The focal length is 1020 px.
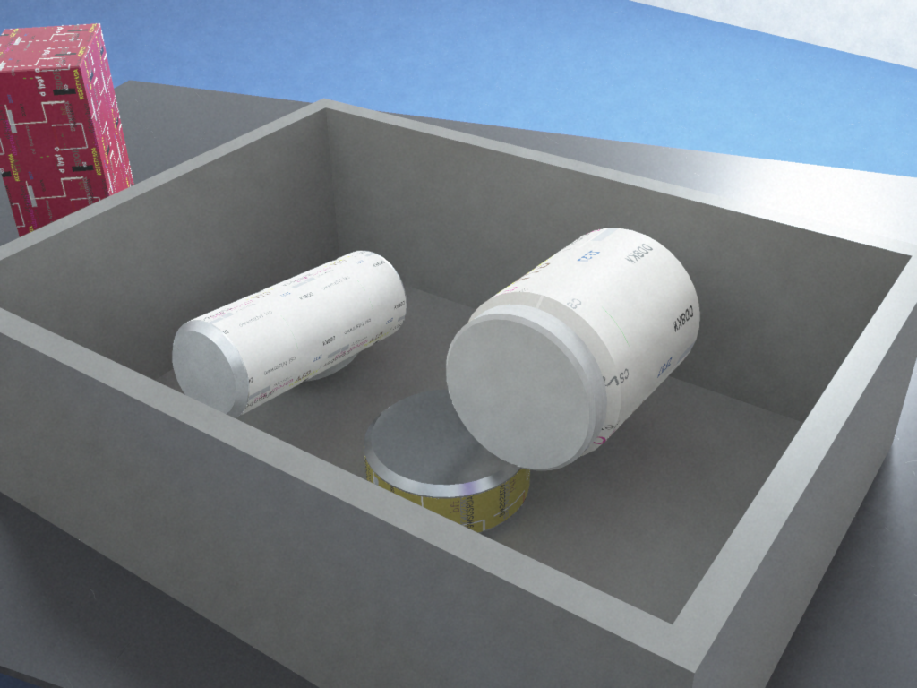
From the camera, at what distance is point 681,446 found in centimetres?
56.0

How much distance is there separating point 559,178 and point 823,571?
25.9 cm

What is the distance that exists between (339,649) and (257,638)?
0.06 metres

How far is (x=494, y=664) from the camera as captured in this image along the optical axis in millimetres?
350

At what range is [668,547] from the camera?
496 millimetres

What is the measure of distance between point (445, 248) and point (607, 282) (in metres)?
0.22

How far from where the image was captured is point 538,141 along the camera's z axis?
0.93 m

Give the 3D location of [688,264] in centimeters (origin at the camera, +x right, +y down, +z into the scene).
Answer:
(12.9, -4.4, 57.0)

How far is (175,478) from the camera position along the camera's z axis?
421mm

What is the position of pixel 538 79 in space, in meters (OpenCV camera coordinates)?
(0.233, -0.768, 2.958)

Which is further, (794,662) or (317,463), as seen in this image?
(794,662)

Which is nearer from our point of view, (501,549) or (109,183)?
(501,549)

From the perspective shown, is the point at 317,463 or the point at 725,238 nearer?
the point at 317,463

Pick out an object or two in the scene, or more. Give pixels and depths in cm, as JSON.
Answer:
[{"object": "box", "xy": [58, 124], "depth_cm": 66.5}]

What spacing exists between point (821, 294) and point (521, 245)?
0.18 metres

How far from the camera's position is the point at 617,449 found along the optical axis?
0.56m

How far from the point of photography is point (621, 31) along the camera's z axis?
3322 mm

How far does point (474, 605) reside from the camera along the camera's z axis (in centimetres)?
34.1
